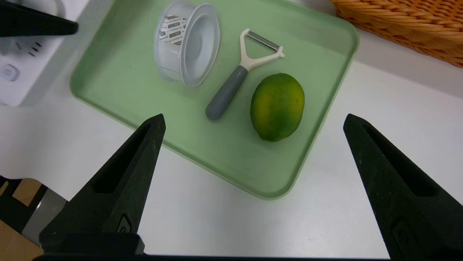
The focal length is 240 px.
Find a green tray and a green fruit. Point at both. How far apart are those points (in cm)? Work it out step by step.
Green tray: at (118, 83), depth ≈ 37.1 cm
Green fruit: at (277, 102), depth ≈ 26.3 cm
Gap in the image plane ≈ 23.6 cm
Depth gap = 37.1 - 26.3 = 10.8 cm
Straight-line distance = √(gap in the image plane² + depth gap²) = √(23.6² + 10.8²) = 26.0 cm
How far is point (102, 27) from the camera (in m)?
0.393
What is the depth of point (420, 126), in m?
0.297
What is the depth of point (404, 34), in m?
0.291
